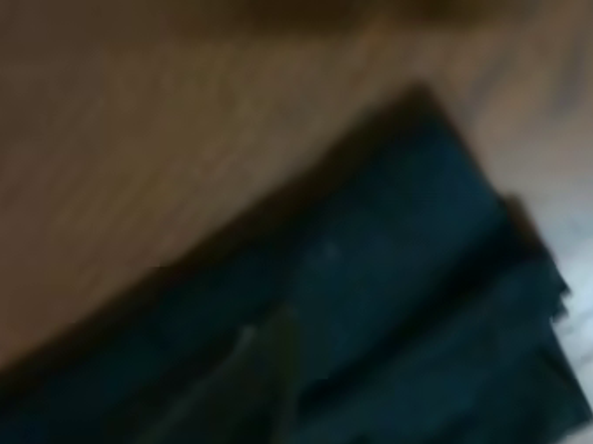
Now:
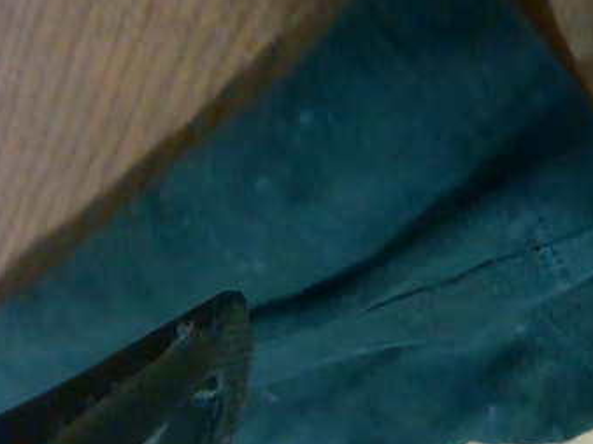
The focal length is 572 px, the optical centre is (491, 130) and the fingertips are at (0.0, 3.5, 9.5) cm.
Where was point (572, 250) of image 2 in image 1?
[513, 336]
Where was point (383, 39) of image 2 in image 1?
[387, 186]
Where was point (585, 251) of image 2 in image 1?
[520, 337]
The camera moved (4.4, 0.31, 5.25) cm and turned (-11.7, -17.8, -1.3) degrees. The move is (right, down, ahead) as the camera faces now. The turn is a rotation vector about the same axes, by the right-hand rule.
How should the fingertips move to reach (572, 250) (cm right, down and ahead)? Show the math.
Match in image 1: (513, 336)
Lens distortion: small
With the camera's turn undone = (513, 336) rotated by (11.7, 17.8, 1.3) degrees = (690, 221)
Disparity in x = 690 - 572 = 118 px
Pixels from centre = 690 - 491 = 199 px
Depth = (focal length * move right - pixels from centre * move ahead) / disparity = (572 * 4.4 - 199 * 5.25) / 118 = (2516.8 - 1044.75) / 118 = 1472.05 / 118 = 12.5 cm
Right of the camera = (x - centre x) * depth / focal length = (572 - 491) * 12.5 / 572 = 1.8 cm
Down from the camera = (y - centre y) * depth / focal length = (250 - 130) * 12.5 / 572 = 2.6 cm
From the fingertips = (right, down, depth) - fingertips = (1.8, 2.6, 12.5) - (0.0, 3.5, 9.5) = (1.8, -0.9, 3.0) cm
Is that point where the fingertips would close? no
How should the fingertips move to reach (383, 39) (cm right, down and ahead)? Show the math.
Match in image 1: (387, 186)
Lens distortion: small
With the camera's turn undone = (387, 186) rotated by (11.7, 17.8, 1.3) degrees = (567, 68)
Disparity in x = 567 - 383 = 184 px
Pixels from centre = 567 - 491 = 76 px
Depth = (focal length * move right - pixels from centre * move ahead) / disparity = (572 * 4.4 - 76 * 5.25) / 184 = (2516.8 - 399) / 184 = 2117.8 / 184 = 11.5 cm
Right of the camera = (x - centre x) * depth / focal length = (383 - 491) * 11.5 / 572 = -2.2 cm
Down from the camera = (y - centre y) * depth / focal length = (39 - 130) * 11.5 / 572 = -1.8 cm
From the fingertips = (right, down, depth) - fingertips = (-2.2, -1.8, 11.5) - (0.0, 3.5, 9.5) = (-2.2, -5.3, 2.0) cm
Is that point where the fingertips would close? no
